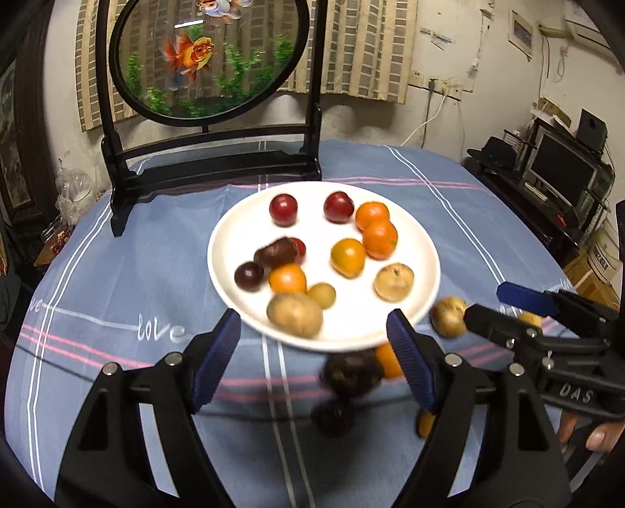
Need depth of pixel (257, 439) from the camera. Answer in mm.
134 mm
Depth reading at pixel (227, 335)? Answer in mm.
95 mm
I'm wondering how far pixel (246, 397) is from pixel (218, 257). Answer in mm.
142 mm
Which one is less deep in the scene, pixel (246, 397) or pixel (375, 221)?
Pixel (246, 397)
Checking: how far is pixel (218, 257) from my camera right now? Answer in mm.
237 mm
Depth reading at pixel (470, 349)? Answer in mm.
194 mm
